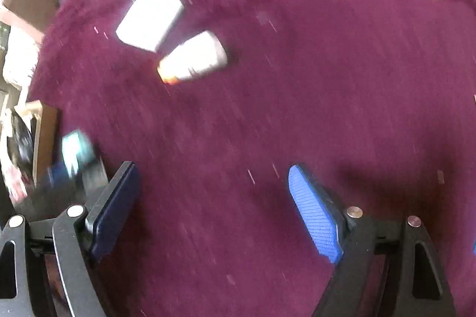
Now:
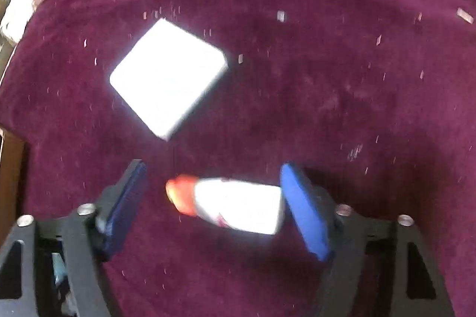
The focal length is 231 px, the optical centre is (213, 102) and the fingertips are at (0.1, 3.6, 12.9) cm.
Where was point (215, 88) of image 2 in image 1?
[178, 16]
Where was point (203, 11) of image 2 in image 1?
out of view
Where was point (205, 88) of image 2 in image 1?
[174, 17]
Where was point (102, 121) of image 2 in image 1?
[115, 63]
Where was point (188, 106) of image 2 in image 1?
[166, 29]
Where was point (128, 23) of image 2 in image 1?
[123, 8]
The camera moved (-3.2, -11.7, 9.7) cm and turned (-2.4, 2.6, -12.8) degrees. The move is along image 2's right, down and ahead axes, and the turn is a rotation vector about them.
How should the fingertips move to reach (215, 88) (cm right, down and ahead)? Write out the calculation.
In image 1: (178, 16)
Lens distortion: too large to triangulate
Depth by eye ≈ 17.0 cm
Right of the camera = (x - centre x) · depth / focal length = (215 - 213) · 17.0 / 231 = 0.1 cm
Down from the camera = (y - centre y) · depth / focal length = (88 - 102) · 17.0 / 231 = -1.0 cm
Offset = (right, down, depth) - fingertips = (0.1, -1.0, 17.0) - (0.1, 3.6, 12.9) = (0.0, -4.6, 4.1) cm
Would closing now pinch that exact spot? no
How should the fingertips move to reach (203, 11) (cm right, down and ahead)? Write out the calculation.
In image 1: out of view, so can't triangulate
Depth by eye ≈ 19.9 cm
Right of the camera ≈ -1.0 cm
Down from the camera ≈ -8.3 cm
Offset = (right, down, depth) - fingertips = (-1.0, -8.3, 19.9) - (0.1, 3.6, 12.9) = (-1.1, -11.9, 7.0) cm
Would closing now pinch that exact spot? no
